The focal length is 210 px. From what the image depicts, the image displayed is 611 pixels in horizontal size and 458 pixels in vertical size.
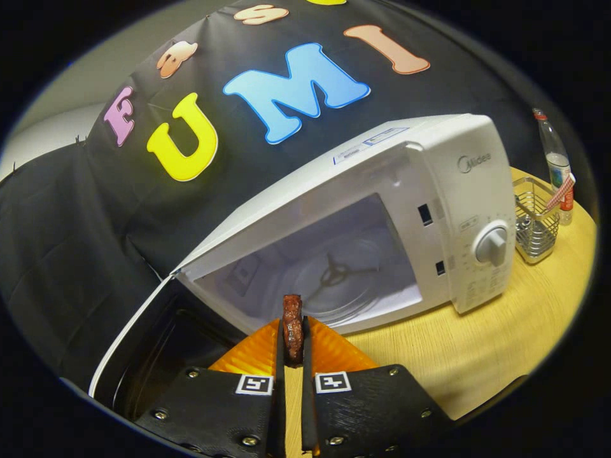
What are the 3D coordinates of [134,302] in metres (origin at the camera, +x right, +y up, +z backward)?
(-0.740, -0.360, -0.624)

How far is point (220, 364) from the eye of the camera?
0.237ft

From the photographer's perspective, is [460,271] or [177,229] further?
[177,229]

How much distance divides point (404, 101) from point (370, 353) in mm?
666

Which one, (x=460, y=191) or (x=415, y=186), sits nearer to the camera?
(x=460, y=191)

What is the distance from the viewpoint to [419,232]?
0.158m

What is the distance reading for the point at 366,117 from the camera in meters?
0.487

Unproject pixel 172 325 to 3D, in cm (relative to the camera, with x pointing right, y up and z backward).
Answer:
(-16.5, -13.7, -19.4)

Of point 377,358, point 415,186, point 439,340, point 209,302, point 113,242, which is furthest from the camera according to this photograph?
point 113,242

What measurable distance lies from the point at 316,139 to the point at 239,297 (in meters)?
0.499

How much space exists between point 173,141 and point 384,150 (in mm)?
753

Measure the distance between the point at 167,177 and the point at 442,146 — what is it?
81.8cm

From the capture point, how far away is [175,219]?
2.274 feet

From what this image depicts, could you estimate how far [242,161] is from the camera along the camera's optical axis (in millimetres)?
595

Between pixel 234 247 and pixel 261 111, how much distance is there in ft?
1.754

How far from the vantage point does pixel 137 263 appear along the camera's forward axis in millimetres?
723

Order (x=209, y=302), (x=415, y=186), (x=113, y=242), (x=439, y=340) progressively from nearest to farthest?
(x=415, y=186) → (x=439, y=340) → (x=209, y=302) → (x=113, y=242)

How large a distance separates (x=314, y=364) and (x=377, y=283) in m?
0.225

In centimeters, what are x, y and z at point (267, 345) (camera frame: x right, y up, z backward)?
(-2.0, -7.3, -9.5)

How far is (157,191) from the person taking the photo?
0.653 metres

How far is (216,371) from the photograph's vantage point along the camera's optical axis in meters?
0.059

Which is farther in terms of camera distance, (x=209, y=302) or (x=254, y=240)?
(x=209, y=302)

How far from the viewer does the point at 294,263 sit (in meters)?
0.457
